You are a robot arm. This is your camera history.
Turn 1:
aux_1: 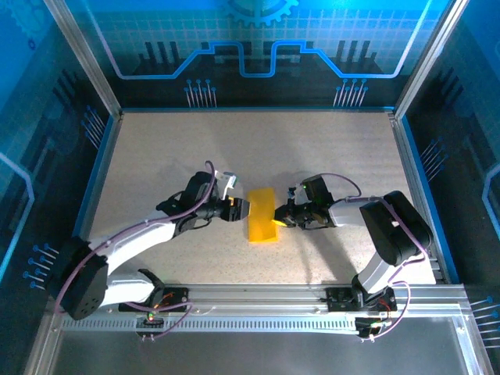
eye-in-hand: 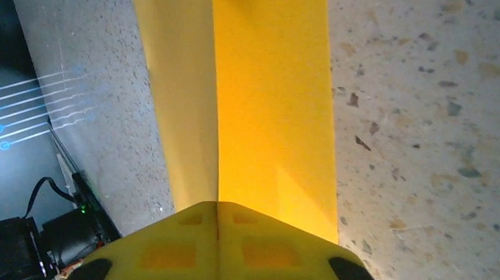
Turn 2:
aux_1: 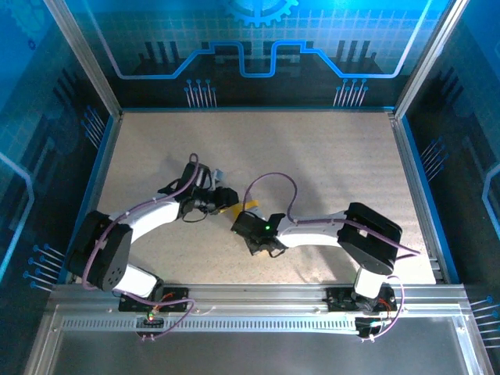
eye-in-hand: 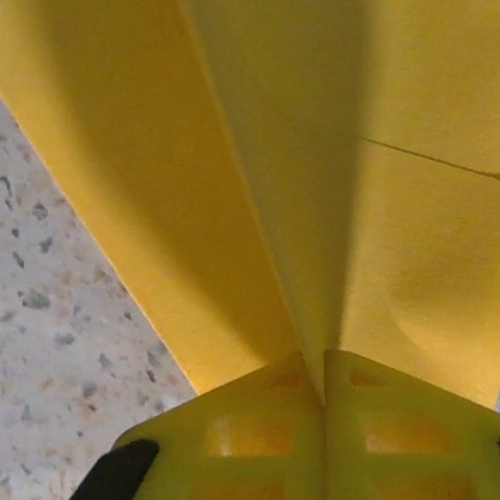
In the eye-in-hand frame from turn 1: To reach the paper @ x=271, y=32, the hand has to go right.
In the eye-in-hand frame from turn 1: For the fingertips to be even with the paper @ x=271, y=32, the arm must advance 20mm.
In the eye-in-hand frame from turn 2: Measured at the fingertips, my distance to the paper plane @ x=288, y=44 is 57mm.
